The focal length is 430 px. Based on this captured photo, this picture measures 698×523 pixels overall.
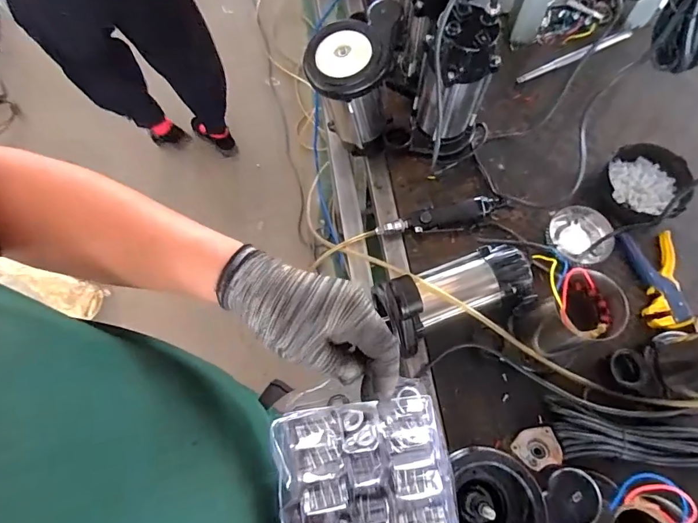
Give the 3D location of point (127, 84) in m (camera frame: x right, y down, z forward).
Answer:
(-0.738, -0.590, 1.445)

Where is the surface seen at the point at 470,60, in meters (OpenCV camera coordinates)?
(0.167, -0.276, 0.591)

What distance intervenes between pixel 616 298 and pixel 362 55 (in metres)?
0.48

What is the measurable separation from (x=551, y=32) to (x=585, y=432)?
79.1 centimetres

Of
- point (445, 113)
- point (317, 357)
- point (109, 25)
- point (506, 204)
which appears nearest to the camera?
point (317, 357)

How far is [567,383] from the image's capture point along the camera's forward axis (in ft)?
2.17

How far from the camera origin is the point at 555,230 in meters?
0.76

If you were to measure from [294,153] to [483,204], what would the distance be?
1131mm

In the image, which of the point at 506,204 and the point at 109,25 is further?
the point at 109,25

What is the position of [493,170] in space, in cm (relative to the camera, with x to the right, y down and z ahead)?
(27.5, -17.4, 82.1)

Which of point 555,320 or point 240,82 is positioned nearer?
point 555,320

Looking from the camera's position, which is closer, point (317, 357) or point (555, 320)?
point (317, 357)

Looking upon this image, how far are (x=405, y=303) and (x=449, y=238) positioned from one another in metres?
0.24

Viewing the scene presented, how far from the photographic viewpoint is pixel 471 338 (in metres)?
0.69

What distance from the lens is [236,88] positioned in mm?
1839

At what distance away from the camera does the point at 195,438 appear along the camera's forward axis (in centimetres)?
34.0

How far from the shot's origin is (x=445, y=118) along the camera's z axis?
0.69m

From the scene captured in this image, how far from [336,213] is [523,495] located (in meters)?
1.25

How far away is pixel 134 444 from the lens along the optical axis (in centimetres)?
29.0

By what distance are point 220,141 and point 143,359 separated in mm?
1462

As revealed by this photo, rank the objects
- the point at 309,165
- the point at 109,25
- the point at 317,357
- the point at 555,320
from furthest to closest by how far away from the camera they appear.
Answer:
the point at 309,165 → the point at 109,25 → the point at 555,320 → the point at 317,357

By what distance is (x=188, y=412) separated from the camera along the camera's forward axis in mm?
349

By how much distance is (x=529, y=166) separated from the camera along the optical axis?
0.82 meters
